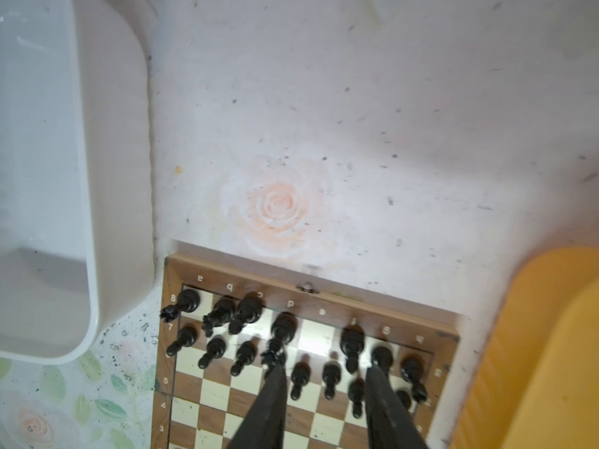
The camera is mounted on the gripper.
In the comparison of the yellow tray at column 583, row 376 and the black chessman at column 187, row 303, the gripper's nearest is the black chessman.
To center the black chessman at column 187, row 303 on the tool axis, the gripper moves 0.108 metres to the left and 0.046 metres down.
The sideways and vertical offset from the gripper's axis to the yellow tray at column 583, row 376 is 0.201 metres to the right and 0.089 metres down.
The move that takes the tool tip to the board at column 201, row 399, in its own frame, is 0.109 metres to the left, 0.136 metres down and 0.079 metres forward.
